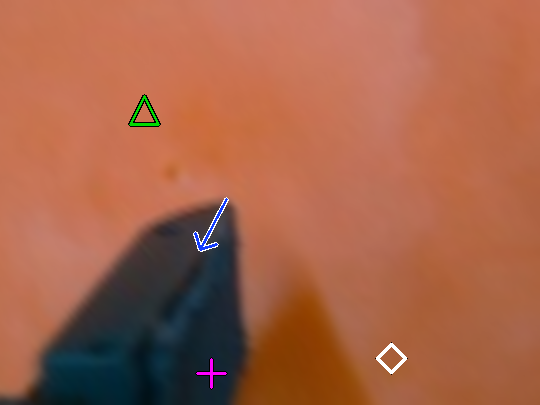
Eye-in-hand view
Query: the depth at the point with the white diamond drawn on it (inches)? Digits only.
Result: 3.5
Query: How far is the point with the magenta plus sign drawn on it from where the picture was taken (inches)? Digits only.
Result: 3.2
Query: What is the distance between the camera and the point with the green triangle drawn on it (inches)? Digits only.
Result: 4.4
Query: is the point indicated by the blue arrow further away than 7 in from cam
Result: No
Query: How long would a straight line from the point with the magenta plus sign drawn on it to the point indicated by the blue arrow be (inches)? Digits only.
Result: 0.5
